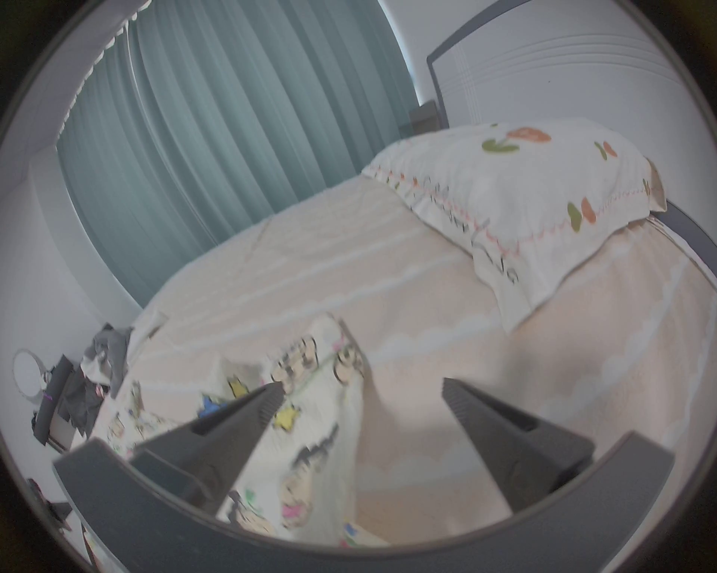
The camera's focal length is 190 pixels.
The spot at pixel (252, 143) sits 36 inches from the camera.
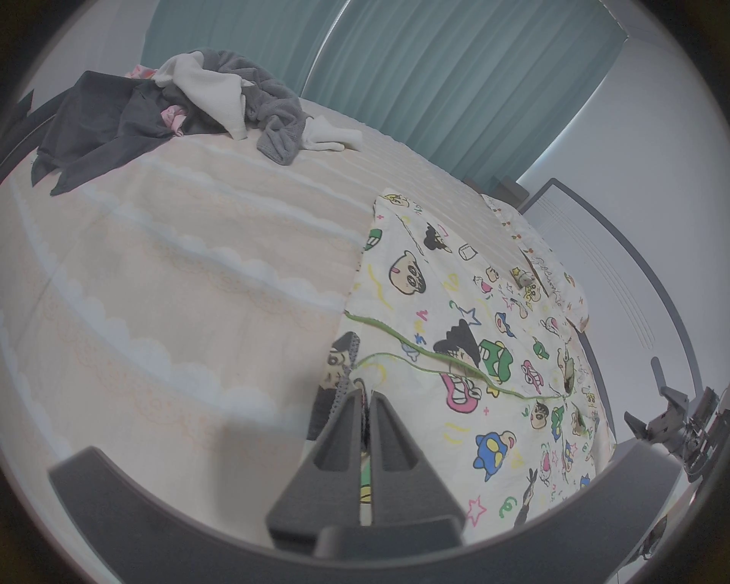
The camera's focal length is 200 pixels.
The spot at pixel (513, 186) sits 45 inches from the camera.
